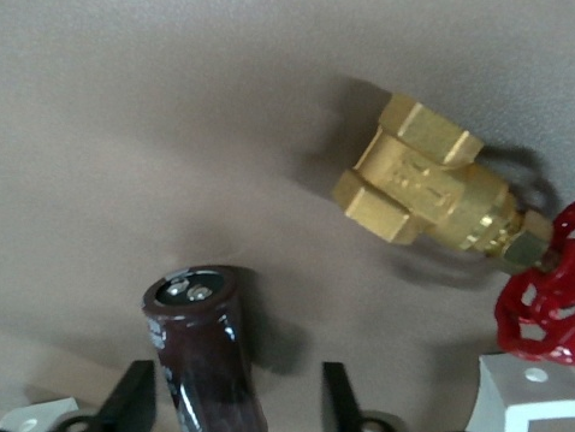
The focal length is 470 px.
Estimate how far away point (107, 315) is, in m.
0.16
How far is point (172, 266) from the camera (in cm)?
15.6
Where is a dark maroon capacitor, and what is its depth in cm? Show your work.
Position in the image: (191, 308)
Edge pixels: (166, 378), (248, 361)
Apparent size = sqrt((248 - 166)**2 + (378 - 361)**2) = 84 px
Physical size ~ 2.5 cm
Depth = focal length * physical size / apparent size = 470 * 2.5 / 84 = 14.0 cm
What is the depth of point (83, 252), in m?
0.15
